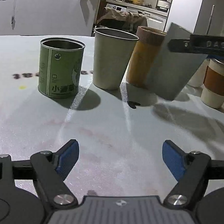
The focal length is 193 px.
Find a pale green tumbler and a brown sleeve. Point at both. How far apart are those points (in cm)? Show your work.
Pale green tumbler: pixel (112, 60), depth ≈ 34.2 cm
Brown sleeve: pixel (217, 83), depth ≈ 38.4 cm
Difference across the image ≈ 22.8 cm
Depth difference = 38.4 - 34.2 = 4.2 cm
Distance = sqrt(difference across the image^2 + depth difference^2) = sqrt(22.8^2 + 4.2^2) = 23.2 cm
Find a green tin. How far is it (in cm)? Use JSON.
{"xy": [61, 70], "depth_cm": 28.7}
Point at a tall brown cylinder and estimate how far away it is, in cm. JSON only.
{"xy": [144, 57], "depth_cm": 38.5}
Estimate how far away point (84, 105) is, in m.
0.309
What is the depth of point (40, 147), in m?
0.208
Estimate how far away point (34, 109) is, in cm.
26.9
